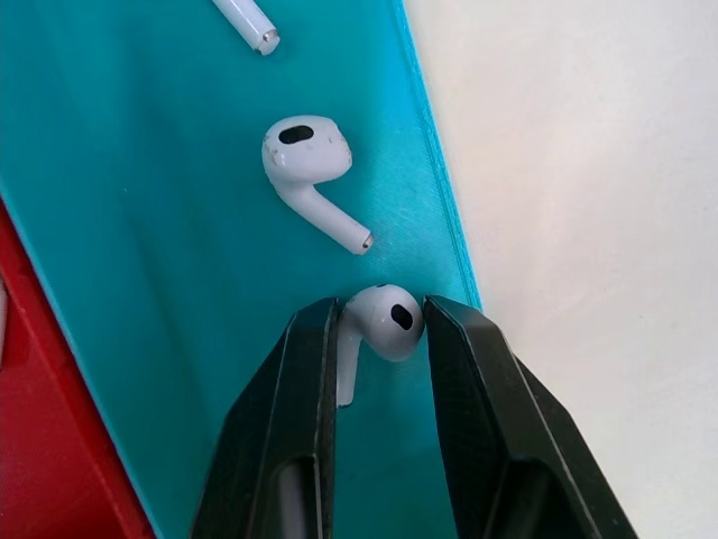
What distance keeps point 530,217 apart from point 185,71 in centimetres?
8.6

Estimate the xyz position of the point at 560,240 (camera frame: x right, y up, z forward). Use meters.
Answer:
(0.051, 0.007, 0.109)

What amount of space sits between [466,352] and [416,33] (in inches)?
2.75

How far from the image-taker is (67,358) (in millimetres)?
85

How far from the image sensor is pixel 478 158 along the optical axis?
0.10m

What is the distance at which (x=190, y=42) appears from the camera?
0.09 m

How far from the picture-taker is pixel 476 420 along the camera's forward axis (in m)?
0.07

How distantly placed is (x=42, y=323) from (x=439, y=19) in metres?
0.10

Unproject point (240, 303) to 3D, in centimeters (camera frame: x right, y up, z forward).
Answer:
(-2.6, -0.8, 10.4)

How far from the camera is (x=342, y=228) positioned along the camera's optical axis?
0.324 feet

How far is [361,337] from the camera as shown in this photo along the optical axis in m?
0.10

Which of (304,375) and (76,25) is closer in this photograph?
(304,375)

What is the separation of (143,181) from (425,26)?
72 millimetres

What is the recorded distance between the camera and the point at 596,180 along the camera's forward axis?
10.7 cm

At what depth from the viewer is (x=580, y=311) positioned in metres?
0.11

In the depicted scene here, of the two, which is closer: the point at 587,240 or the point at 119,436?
the point at 119,436

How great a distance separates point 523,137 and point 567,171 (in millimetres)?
14

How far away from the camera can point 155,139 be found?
98 millimetres

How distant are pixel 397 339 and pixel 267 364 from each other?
30 millimetres

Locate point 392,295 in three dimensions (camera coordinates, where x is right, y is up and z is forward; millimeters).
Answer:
(8, -6, 90)
